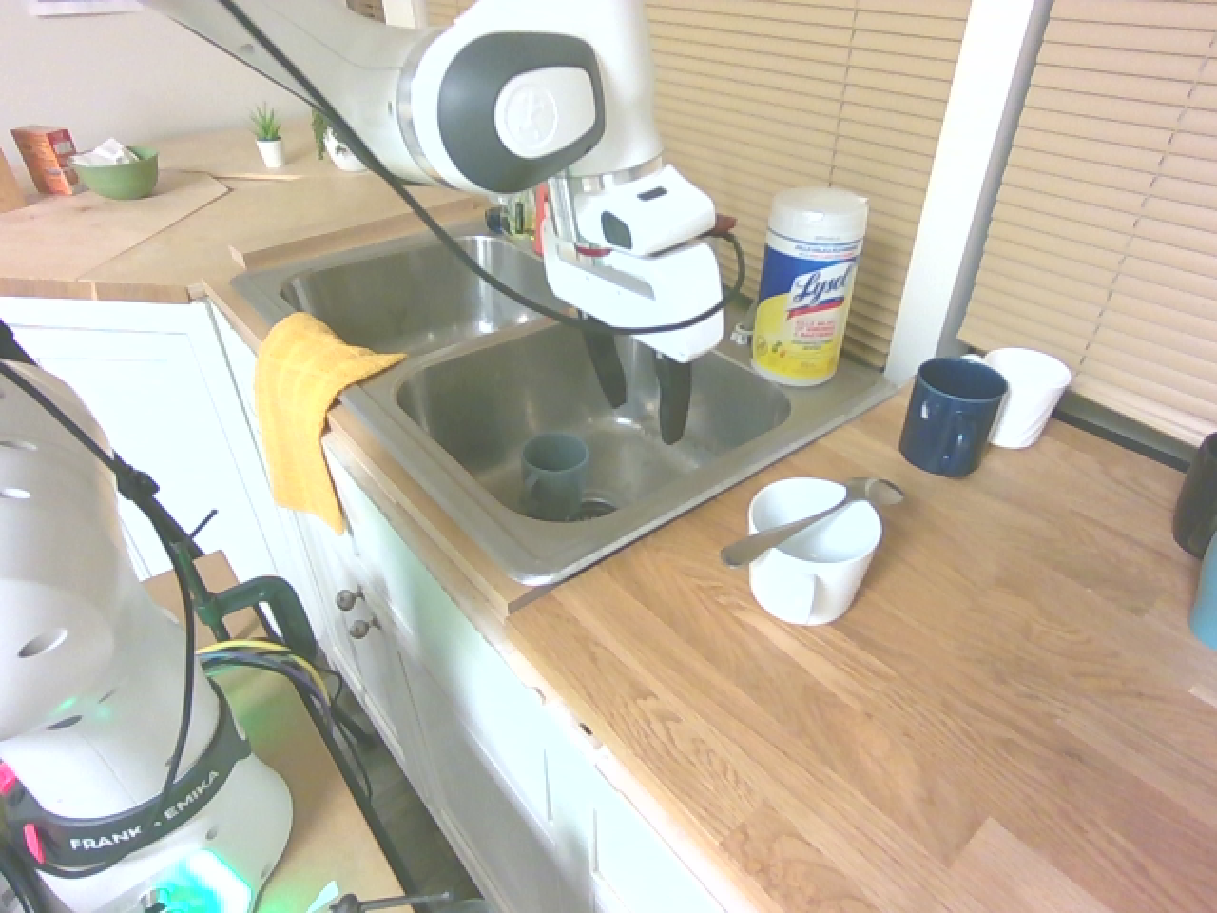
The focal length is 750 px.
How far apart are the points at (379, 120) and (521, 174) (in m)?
0.11
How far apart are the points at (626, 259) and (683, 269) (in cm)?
4.3
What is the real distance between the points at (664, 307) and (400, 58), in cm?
22.4
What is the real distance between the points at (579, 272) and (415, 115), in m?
0.20
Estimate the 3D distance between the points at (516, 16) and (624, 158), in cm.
11.0
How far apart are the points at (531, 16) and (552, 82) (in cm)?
4.1
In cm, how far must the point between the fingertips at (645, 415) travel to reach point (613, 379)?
4.7
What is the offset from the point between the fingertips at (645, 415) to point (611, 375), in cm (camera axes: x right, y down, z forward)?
-3.0, -3.6, 1.3
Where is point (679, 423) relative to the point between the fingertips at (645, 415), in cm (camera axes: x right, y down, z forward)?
2.6, 0.9, -4.2
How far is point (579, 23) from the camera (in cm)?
44.3
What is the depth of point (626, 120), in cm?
48.8
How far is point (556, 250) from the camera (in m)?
0.62
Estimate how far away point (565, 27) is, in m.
0.44
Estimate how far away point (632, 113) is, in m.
0.49
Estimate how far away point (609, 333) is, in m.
0.65
